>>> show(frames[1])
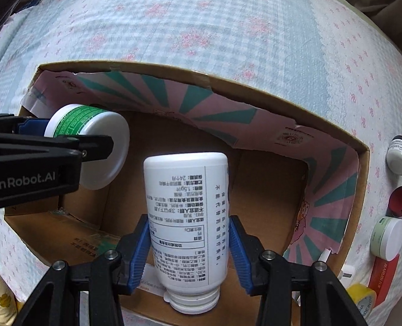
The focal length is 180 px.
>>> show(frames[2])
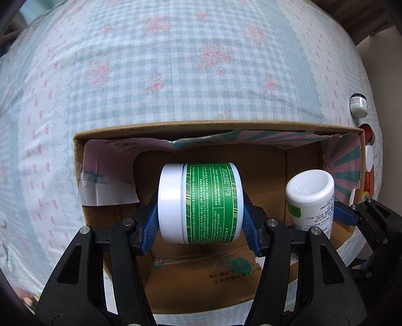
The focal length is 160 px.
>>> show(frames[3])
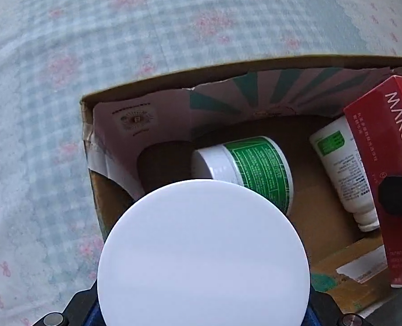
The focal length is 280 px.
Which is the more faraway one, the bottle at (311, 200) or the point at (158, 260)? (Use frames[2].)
the point at (158, 260)
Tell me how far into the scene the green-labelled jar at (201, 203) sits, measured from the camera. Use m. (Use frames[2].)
0.092 m
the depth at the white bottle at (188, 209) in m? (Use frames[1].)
0.083 m
